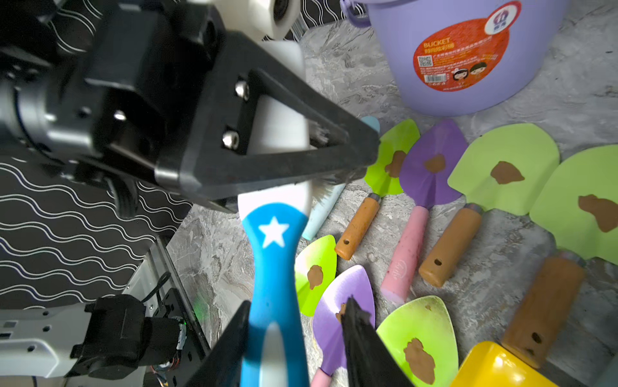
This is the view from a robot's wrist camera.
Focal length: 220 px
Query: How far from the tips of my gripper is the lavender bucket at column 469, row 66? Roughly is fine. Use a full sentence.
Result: Measured from the fingertips, the lavender bucket at column 469, row 66 is 26 centimeters away.
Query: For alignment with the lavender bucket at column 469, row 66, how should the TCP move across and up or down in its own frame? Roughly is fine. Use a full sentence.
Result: The sideways and vertical offset from the gripper's axis to the lavender bucket at column 469, row 66 is 16 centimeters right and 9 centimeters up.
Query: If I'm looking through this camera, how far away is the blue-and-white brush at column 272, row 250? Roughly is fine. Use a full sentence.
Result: In camera coordinates, the blue-and-white brush at column 272, row 250 has a depth of 8 centimeters.
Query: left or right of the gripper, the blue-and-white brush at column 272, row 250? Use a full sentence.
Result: Relative to the end effector, the blue-and-white brush at column 272, row 250 falls on the left.
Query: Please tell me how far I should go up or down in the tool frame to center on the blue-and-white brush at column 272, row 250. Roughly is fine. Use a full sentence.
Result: In the eye-in-hand camera, the up/down gap between the gripper's aim and the blue-and-white brush at column 272, row 250 is 3 centimeters up.
